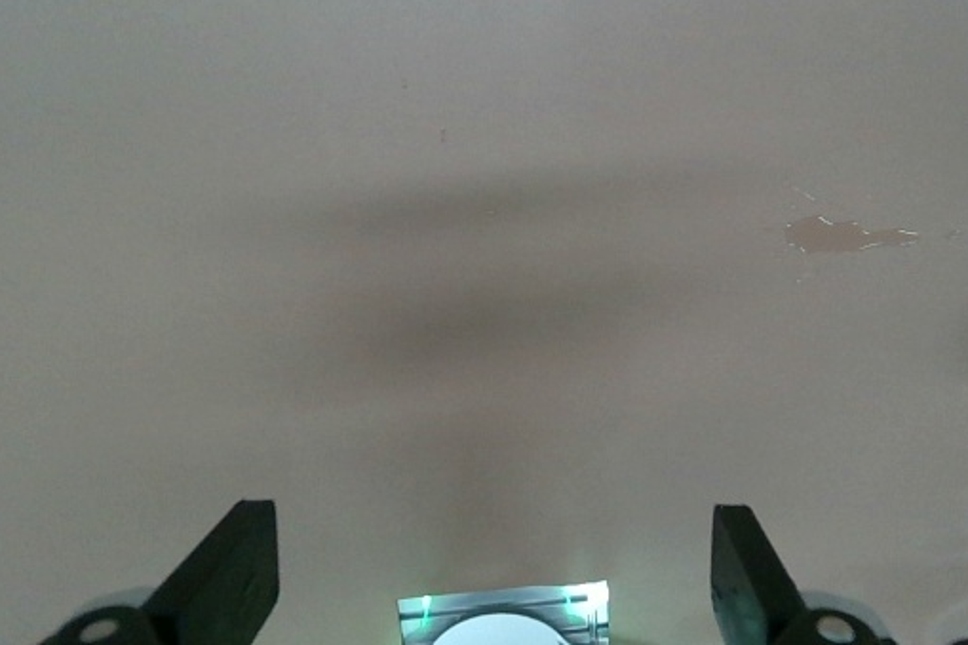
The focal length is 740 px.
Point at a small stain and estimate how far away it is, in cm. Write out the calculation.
Pixel: (814, 234)
Edges: (786, 234), (917, 234)
Size in pixels = 917 - 786 = 131 px
Physical size: about 11.0 cm
Depth = focal length * physical size / size in pixels = 740 * 11.0 / 131 = 62.1 cm
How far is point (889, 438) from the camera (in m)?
0.658
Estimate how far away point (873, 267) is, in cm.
60.7
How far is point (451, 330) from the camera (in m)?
0.600
